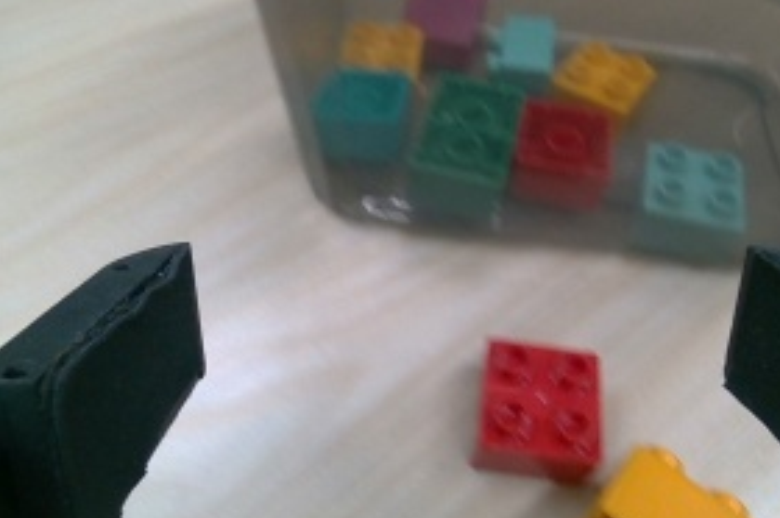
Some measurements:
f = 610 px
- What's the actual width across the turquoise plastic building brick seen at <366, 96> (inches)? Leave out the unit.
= 1.1
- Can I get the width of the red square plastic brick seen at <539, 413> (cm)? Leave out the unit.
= 3.0
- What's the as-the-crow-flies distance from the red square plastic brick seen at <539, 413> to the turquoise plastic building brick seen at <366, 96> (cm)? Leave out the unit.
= 9.7
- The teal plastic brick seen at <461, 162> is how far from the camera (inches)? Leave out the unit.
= 7.2
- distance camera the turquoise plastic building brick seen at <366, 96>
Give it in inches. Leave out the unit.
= 6.5
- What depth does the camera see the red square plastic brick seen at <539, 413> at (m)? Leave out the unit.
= 0.159
